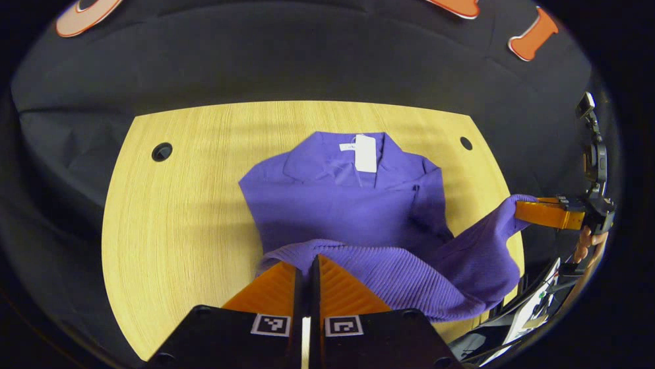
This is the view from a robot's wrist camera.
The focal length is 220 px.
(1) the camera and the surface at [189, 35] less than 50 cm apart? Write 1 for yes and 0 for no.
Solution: 1
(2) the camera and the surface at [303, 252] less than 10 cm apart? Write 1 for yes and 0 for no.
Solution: 0
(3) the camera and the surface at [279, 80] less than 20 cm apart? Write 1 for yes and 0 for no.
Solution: 0
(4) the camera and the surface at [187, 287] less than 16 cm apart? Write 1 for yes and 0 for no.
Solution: 0
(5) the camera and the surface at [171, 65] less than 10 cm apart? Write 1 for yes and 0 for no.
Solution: 0
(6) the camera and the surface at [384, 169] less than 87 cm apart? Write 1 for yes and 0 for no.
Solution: 1
